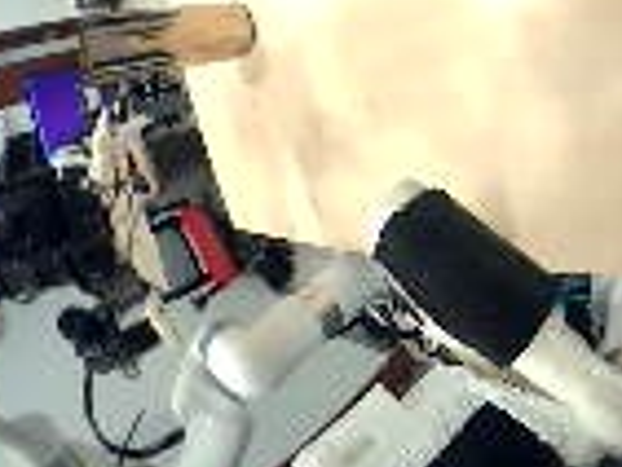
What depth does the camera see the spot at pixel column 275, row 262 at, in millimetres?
2484

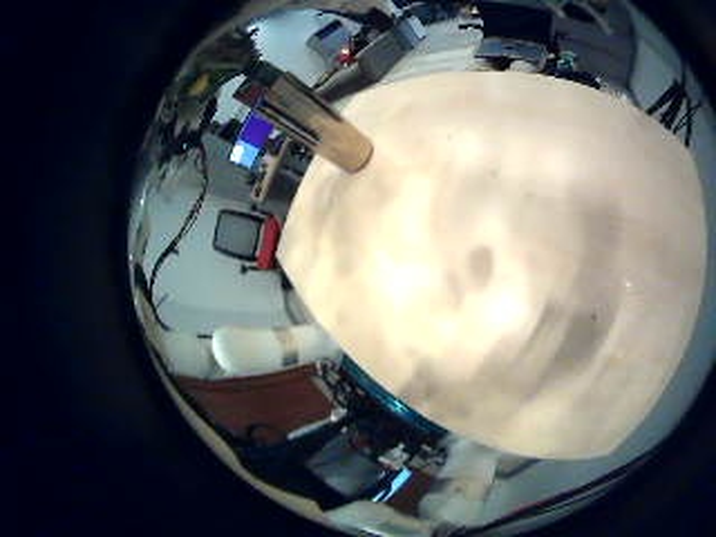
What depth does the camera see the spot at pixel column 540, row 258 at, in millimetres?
204

